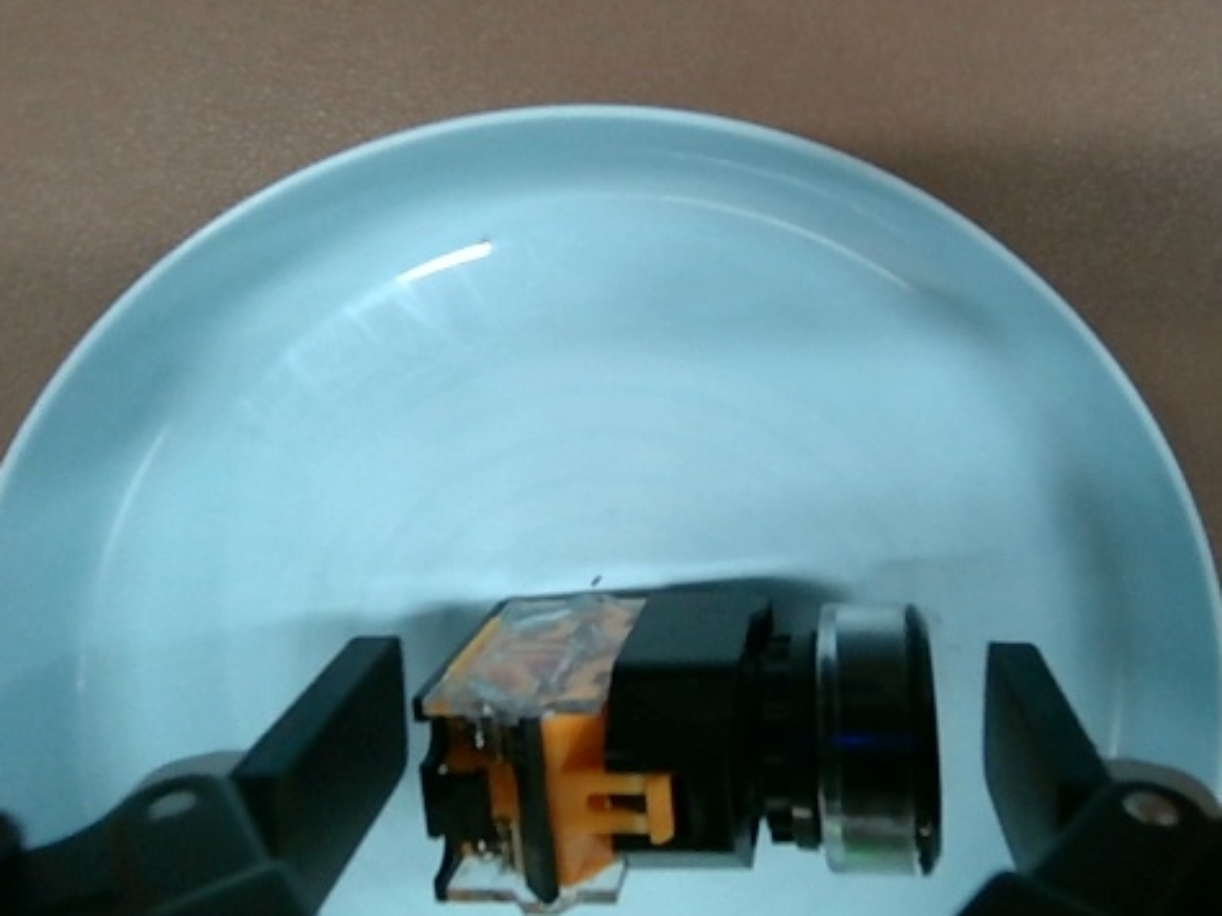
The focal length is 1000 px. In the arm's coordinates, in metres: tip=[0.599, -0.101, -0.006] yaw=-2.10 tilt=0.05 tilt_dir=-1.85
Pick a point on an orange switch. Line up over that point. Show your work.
Orange switch: pixel (672, 752)
Spot straight below the gripper: (694, 699)
Error right in the picture: about -0.002 m
Error up in the picture: about 0.011 m, after correcting for the viewing angle (in raw pixels, the point is below the landing spot)
Picture right, in the arm's axes = (cos(yaw), sin(yaw)) = (cos(-2.10), sin(-2.10)) = (-0.505, -0.863)
Picture up, in the arm's axes = (-sin(yaw), cos(yaw)) = (0.863, -0.505)
Move = error right * picture right + error up * picture up = -0.002 * (-0.505, -0.863) + 0.011 * (0.863, -0.505) = (0.011, -0.004) m
Goal = tip + move = (0.599, -0.101) + (0.011, -0.004) = (0.610, -0.105) m
Distance to move = sqrt(0.011^2 + (-0.004)^2) = 0.012 m
Already lined up (within 0.02 m)? 0.012 < 0.02, so yes
